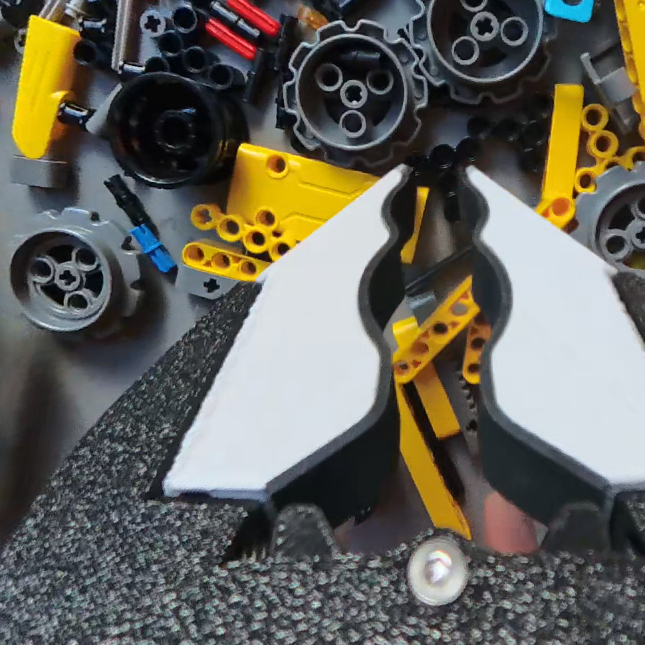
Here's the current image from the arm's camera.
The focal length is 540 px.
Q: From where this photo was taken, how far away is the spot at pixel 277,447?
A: About 7.4 centimeters
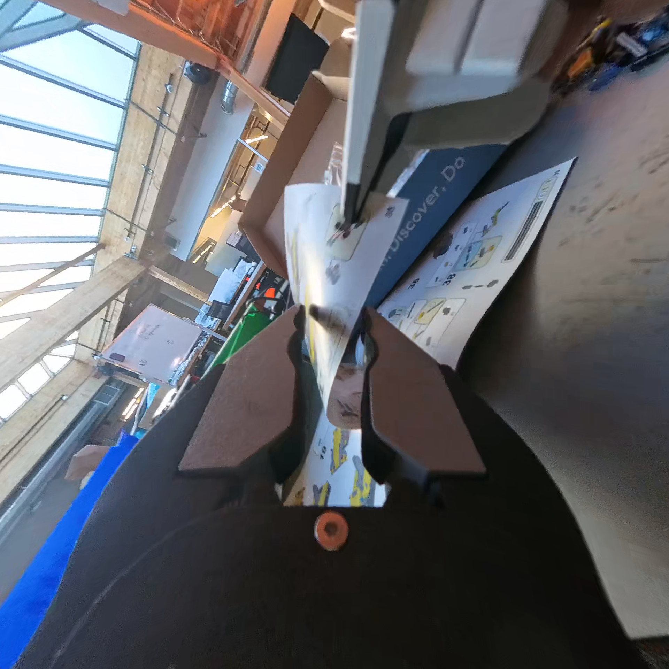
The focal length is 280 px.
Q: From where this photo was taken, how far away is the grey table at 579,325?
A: About 13.2 centimeters
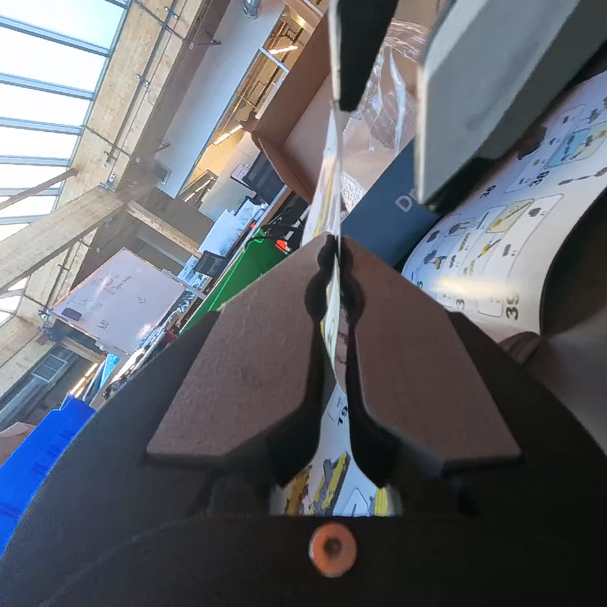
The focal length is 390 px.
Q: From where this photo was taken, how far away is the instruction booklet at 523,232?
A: About 17.8 centimeters
